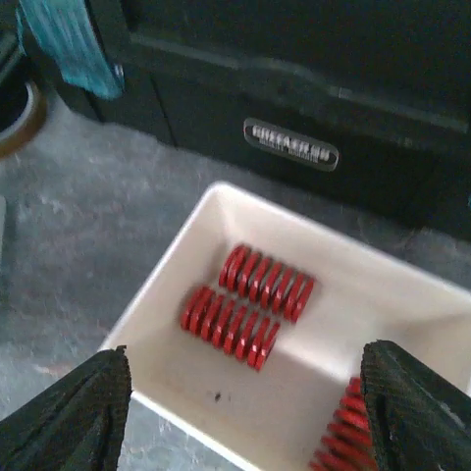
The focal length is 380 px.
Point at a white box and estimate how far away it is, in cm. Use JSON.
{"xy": [268, 419], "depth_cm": 21.1}
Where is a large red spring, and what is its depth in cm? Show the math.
Location: (259, 279)
Edges: (225, 262), (306, 301)
Size in pixels = sqrt((306 - 225)^2 + (301 - 262)^2) = 90 px
True size ≈ 5.1 cm
Distance = focal length * true size / size in pixels = 380 * 5.1 / 90 = 21.5 cm
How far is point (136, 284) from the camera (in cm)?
25.3
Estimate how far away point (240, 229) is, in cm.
21.9
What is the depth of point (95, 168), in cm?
29.6
